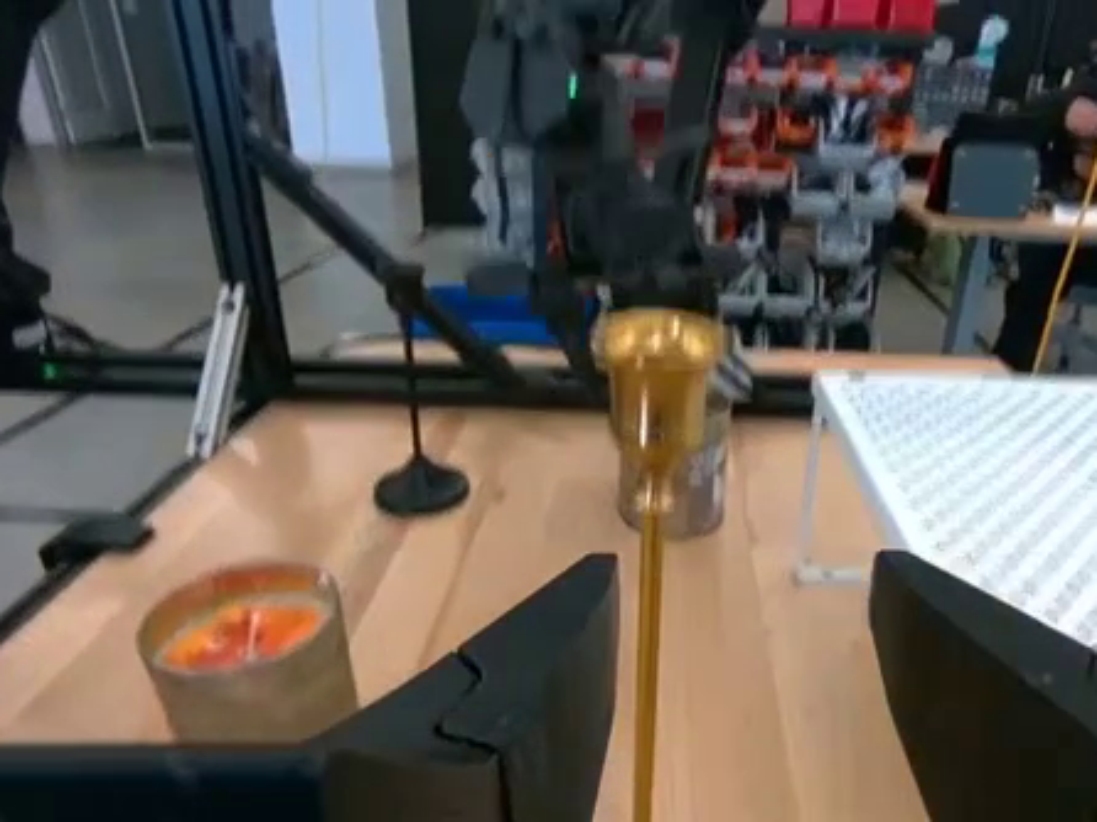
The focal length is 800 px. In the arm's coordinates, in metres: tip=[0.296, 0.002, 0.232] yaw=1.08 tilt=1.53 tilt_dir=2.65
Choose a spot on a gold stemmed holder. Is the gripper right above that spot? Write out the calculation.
Gold stemmed holder: at (660, 345)
Where the gripper would land: below the image
Error right in the image ≈ -0.013 m
Error up in the image ≈ 0.086 m
Image right, in the arm's axes = (cos(yaw), sin(yaw)) = (cos(1.08), sin(1.08)) = (0.471, 0.882)
Image up, in the arm's axes = (-sin(yaw), cos(yaw)) = (-0.882, 0.471)
Move = error right × image right + error up × image up = -0.013 × (0.471, 0.882) + 0.086 × (-0.882, 0.471) = (-0.082, 0.029) m
New position = tip + move = (0.296, 0.002) + (-0.082, 0.029) = (0.214, 0.031) m
Distance to move = √((-0.082)² + 0.029²) = 0.087 m
Lined up (within 0.02 m)? 0.087 ≥ 0.02, so no
